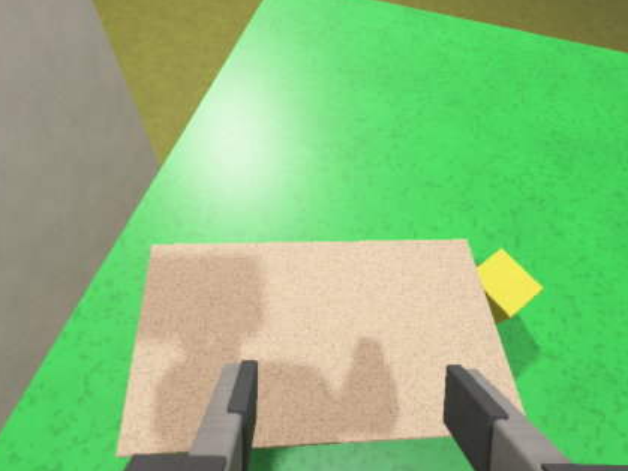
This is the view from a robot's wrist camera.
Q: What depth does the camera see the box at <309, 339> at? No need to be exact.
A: The camera is 8 inches from the box at <309, 339>.
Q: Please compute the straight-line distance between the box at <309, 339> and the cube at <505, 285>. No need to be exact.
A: About 6 inches, straight-line.
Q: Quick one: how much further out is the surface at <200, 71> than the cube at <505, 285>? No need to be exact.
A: Around 54 inches, I think.
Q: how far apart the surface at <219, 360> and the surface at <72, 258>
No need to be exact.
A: About 28 inches.
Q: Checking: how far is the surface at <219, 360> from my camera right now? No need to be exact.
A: Around 7 inches.
